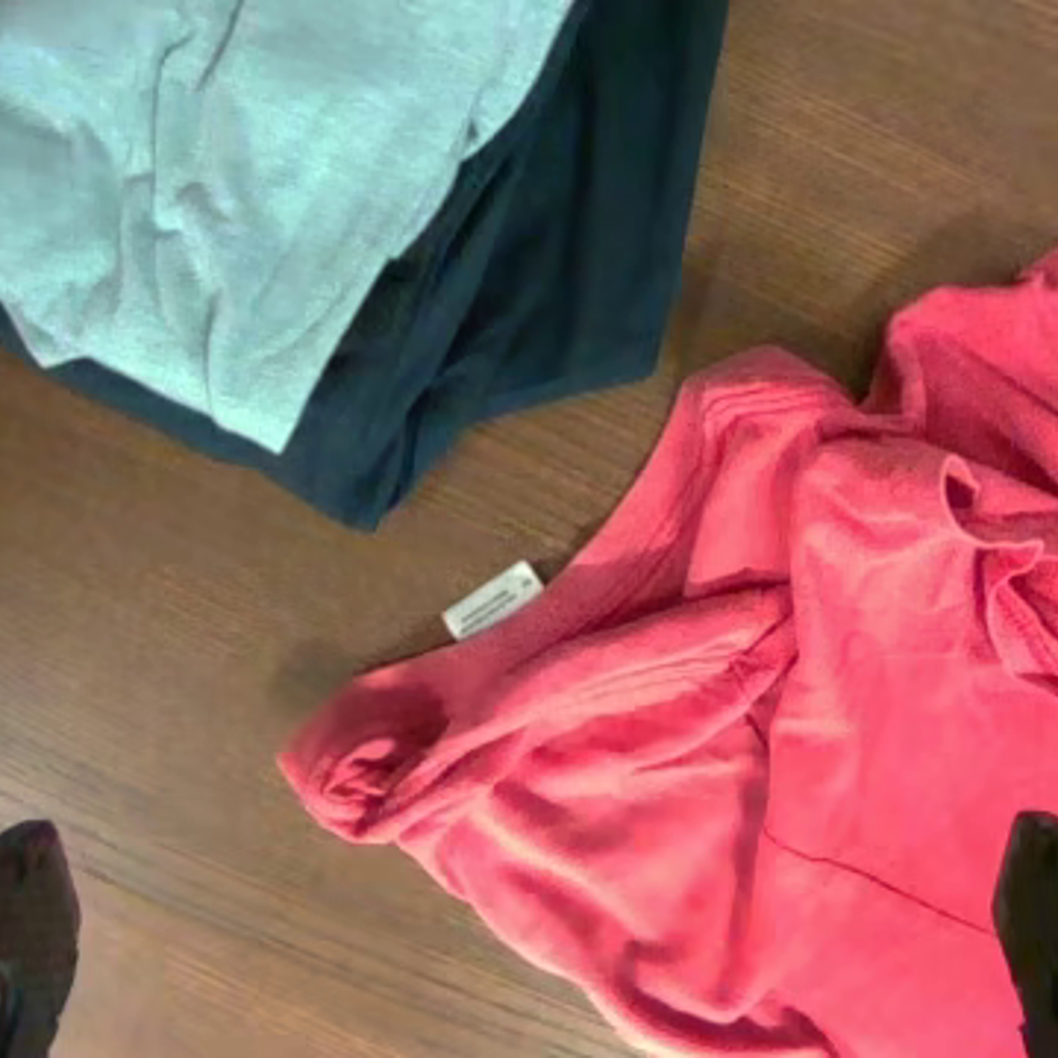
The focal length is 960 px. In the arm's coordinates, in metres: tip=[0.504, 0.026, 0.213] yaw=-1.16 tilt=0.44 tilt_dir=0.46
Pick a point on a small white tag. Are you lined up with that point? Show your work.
Small white tag: at (492, 603)
Spot straight below the gripper: (556, 622)
Offset right in the picture ≈ -0.021 m
Offset up in the picture ≈ 0.006 m
Picture right, in the arm's axes = (cos(yaw), sin(yaw)) = (cos(-1.16), sin(-1.16)) = (0.399, -0.917)
Picture up, in the arm's axes = (-sin(yaw), cos(yaw)) = (0.917, 0.399)
Move = offset right × picture right + offset up × picture up = -0.021 × (0.399, -0.917) + 0.006 × (0.917, 0.399) = (-0.003, 0.022) m
New position = tip + move = (0.504, 0.026) + (-0.003, 0.022) = (0.501, 0.048) m
Length of the move = √((-0.003)² + 0.022²) = 0.022 m
Lined up (within 0.02 m)? 0.022 ≥ 0.02, so no
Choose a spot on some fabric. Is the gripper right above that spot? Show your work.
Fabric: at (512, 318)
Spot straight below the gripper: (556, 622)
Offset right in the picture ≈ -0.014 m
Offset up in the picture ≈ 0.093 m
Picture right, in the arm's axes = (cos(yaw), sin(yaw)) = (cos(-1.16), sin(-1.16)) = (0.399, -0.917)
Picture up, in the arm's axes = (-sin(yaw), cos(yaw)) = (0.917, 0.399)
Move = offset right × picture right + offset up × picture up = -0.014 × (0.399, -0.917) + 0.093 × (0.917, 0.399) = (0.080, 0.050) m
New position = tip + move = (0.504, 0.026) + (0.080, 0.050) = (0.584, 0.076) m
Length of the move = √(0.080² + 0.050²) = 0.094 m
Lined up (within 0.02 m)? 0.094 ≥ 0.02, so no
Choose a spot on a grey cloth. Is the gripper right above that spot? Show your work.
Grey cloth: at (151, 163)
Spot straight below the gripper: (556, 622)
Offset right in the picture ≈ -0.102 m
Offset up in the picture ≈ 0.123 m
Picture right, in the arm's axes = (cos(yaw), sin(yaw)) = (cos(-1.16), sin(-1.16)) = (0.399, -0.917)
Picture up, in the arm's axes = (-sin(yaw), cos(yaw)) = (0.917, 0.399)
Move = offset right × picture right + offset up × picture up = -0.102 × (0.399, -0.917) + 0.123 × (0.917, 0.399) = (0.072, 0.143) m
New position = tip + move = (0.504, 0.026) + (0.072, 0.143) = (0.576, 0.169) m
Length of the move = √(0.072² + 0.143²) = 0.160 m
Lined up (within 0.02 m)? 0.160 ≥ 0.02, so no
